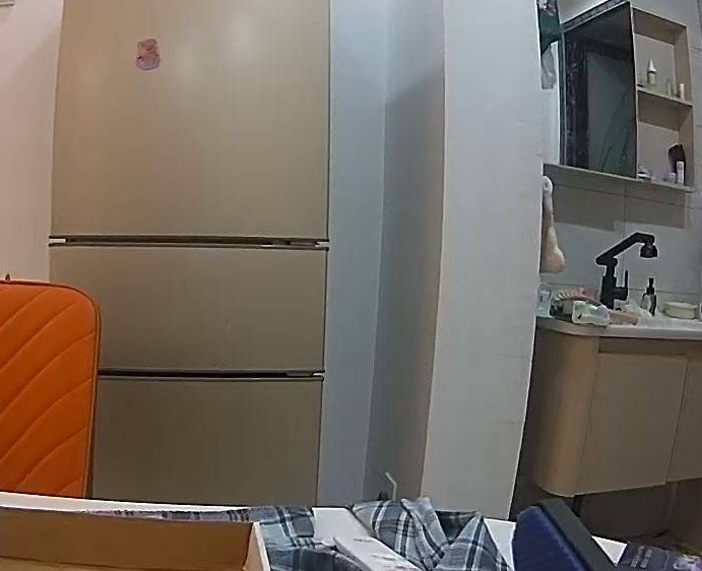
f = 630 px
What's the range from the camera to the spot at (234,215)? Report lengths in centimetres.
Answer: roughly 111.5 cm
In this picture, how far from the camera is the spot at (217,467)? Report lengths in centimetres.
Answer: roughly 113.5 cm
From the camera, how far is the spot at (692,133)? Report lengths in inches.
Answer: roughly 74.0 in
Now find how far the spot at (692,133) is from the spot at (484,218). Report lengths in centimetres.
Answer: roughly 113.9 cm
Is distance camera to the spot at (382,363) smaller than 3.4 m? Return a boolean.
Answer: true
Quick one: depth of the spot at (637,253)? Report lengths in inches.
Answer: roughly 72.4 in
